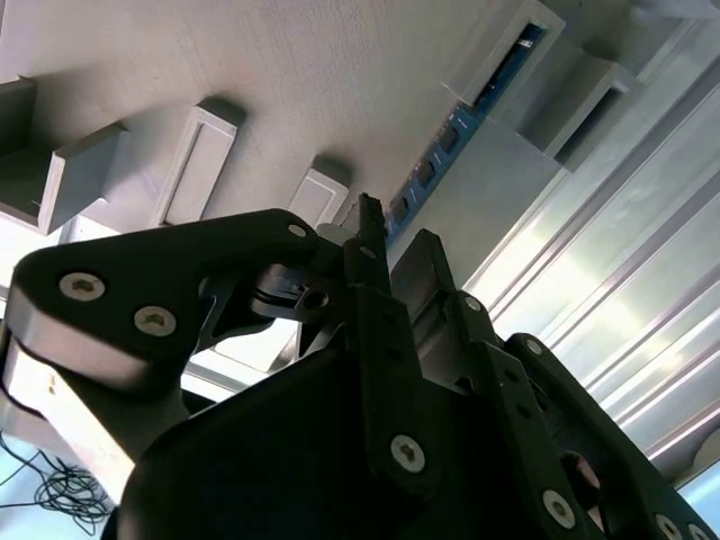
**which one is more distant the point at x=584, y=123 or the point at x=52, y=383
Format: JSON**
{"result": "point at x=584, y=123"}

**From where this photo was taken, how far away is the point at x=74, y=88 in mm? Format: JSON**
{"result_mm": 165}

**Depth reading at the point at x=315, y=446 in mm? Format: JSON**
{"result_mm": 68}

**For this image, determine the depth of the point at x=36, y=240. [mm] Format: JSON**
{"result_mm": 207}

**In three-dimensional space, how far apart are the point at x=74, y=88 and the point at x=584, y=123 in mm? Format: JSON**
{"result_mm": 186}

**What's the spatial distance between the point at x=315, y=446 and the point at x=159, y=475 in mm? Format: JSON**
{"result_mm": 22}

